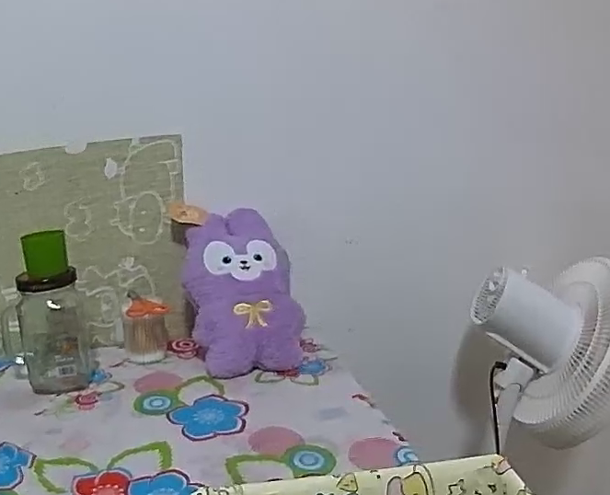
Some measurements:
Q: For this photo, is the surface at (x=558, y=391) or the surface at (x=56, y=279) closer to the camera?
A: The surface at (x=56, y=279)
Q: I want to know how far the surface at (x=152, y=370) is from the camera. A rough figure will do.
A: Approximately 67 cm
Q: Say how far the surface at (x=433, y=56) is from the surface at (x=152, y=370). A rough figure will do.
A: Approximately 62 cm
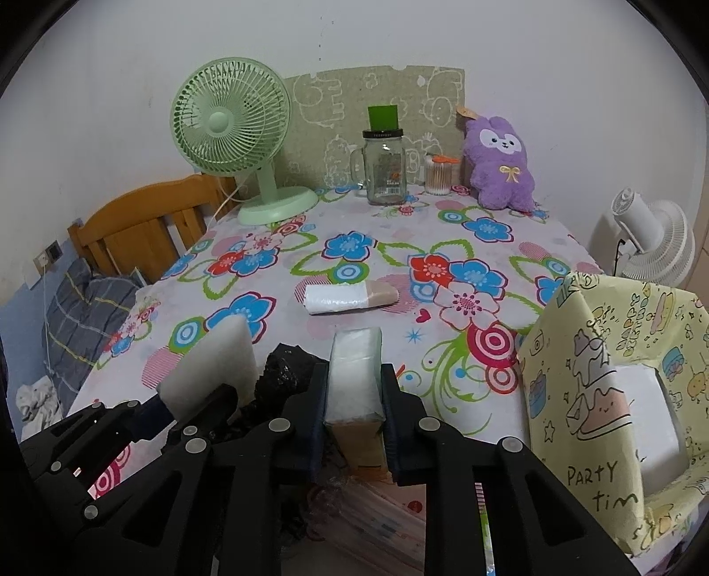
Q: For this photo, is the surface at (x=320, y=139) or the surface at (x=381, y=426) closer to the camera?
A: The surface at (x=381, y=426)
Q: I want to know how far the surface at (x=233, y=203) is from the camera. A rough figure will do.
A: Approximately 62 cm
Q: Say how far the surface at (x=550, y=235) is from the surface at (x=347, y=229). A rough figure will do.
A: Approximately 35 cm
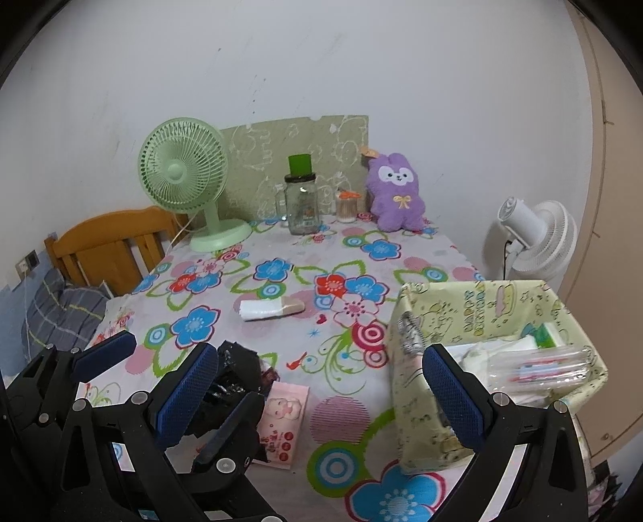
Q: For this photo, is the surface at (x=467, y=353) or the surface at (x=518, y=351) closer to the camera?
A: The surface at (x=518, y=351)
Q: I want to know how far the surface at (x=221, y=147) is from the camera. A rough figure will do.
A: Approximately 42 cm
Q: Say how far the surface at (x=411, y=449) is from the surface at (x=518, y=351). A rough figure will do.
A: Approximately 14 cm
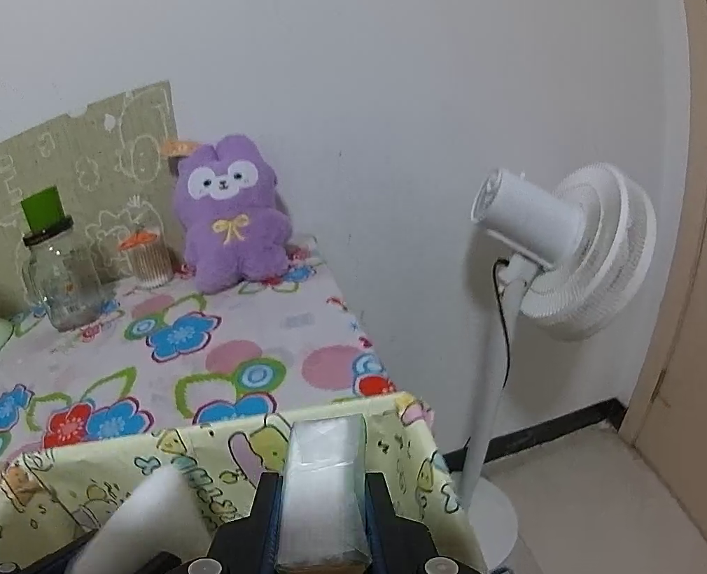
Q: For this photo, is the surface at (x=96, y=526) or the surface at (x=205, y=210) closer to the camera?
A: The surface at (x=96, y=526)
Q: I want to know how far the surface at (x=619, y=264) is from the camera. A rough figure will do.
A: Approximately 49 cm
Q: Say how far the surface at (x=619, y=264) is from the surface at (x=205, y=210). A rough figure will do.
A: Approximately 53 cm
